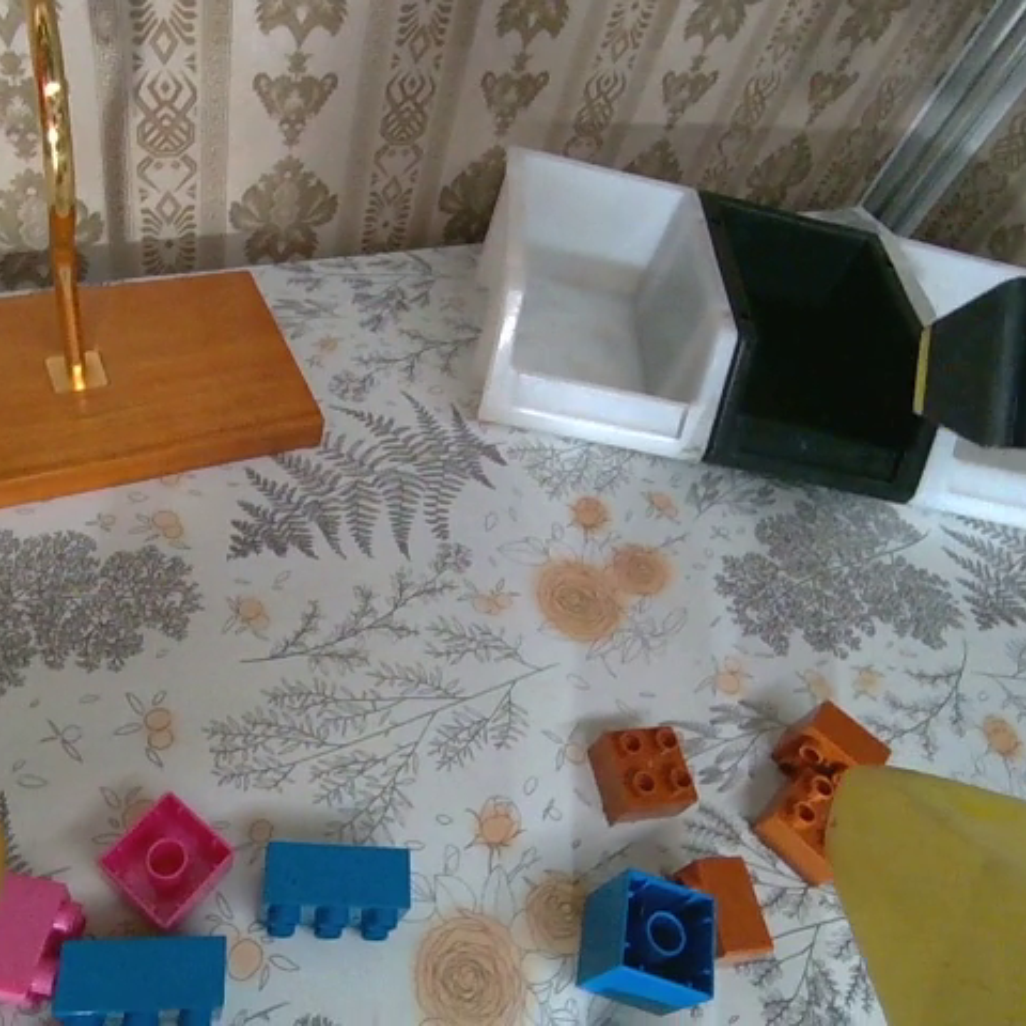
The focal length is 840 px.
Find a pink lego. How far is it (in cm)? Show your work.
Pixel: (172, 856)
Edge pixels: (135, 827), (204, 897)
Size in pixels = √((204 - 135)² + (897 - 827)²) = 98 px
Actual size ≈ 3.3 cm
Distance = focal length × actual size / size in pixels = 840 × 3.3 / 98 = 28.3 cm
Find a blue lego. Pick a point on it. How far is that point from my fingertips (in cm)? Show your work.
Where the fingertips would meet: at (412, 818), depth ≈ 9.4 cm
Blue lego: at (648, 941), depth ≈ 26.6 cm
Forward = object depth - fingertip depth = 26.6 - 9.4 = 17.2 cm
Right of the fingertips ≈ 8.0 cm
Down from the fingertips ≈ 10.3 cm
Distance = √(forward² + right² + down²) = √(17.2² + 8.0² + 10.3²) = 21.6 cm
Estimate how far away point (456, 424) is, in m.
0.452
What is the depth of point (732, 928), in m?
0.284
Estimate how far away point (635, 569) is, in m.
0.415
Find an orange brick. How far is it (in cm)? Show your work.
Pixel: (642, 774)
Edge pixels: (597, 786), (685, 761)
Size in pixels = √((685 - 597)² + (786 - 761)²) = 91 px
Actual size ≈ 3.7 cm
Distance = focal length × actual size / size in pixels = 840 × 3.7 / 91 = 34.2 cm
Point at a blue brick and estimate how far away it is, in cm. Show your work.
Pixel: (140, 977)
Edge pixels: (58, 981), (223, 981)
Size in pixels = 223 - 58 = 165 px
Actual size ≈ 4.7 cm
Distance = focal length × actual size / size in pixels = 840 × 4.7 / 165 = 23.9 cm
